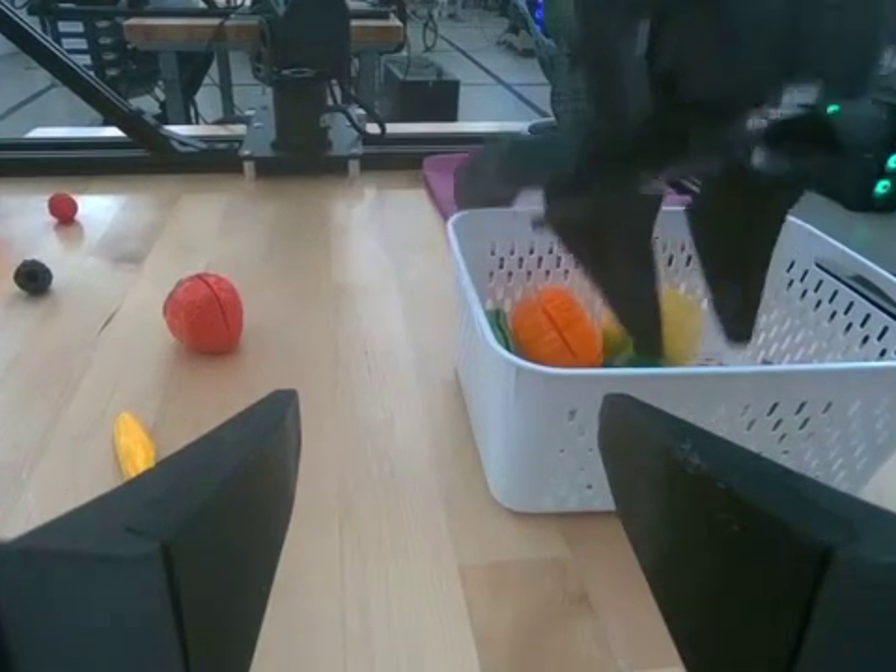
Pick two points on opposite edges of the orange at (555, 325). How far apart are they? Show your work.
Real size: about 4.6 cm
Opposite edges: (510, 325), (598, 325)
Size in the image = 598 - 510 = 88 px
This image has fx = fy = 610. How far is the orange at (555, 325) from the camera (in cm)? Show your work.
Depth = focal length * real size / size in the image = 610 * 4.6 / 88 = 31.9 cm
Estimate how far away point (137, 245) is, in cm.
49.7
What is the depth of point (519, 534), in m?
0.262
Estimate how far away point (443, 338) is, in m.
0.389
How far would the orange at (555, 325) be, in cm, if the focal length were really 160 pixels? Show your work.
Depth = focal length * real size / size in the image = 160 * 4.6 / 88 = 8.4 cm
